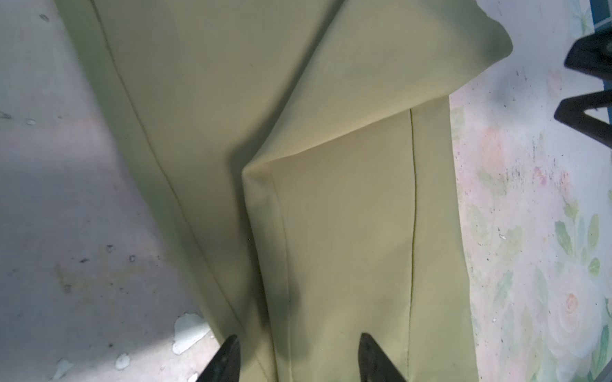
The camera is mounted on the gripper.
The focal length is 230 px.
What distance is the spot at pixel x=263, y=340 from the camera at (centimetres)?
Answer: 12.9 cm.
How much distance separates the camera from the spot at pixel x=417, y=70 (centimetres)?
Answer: 15.6 cm.
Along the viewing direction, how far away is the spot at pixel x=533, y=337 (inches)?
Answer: 10.0 in.
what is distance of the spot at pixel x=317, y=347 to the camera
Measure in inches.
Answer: 5.3 in.
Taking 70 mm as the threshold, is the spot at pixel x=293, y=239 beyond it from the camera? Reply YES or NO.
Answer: YES.
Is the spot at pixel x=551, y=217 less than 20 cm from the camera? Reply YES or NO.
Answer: NO.
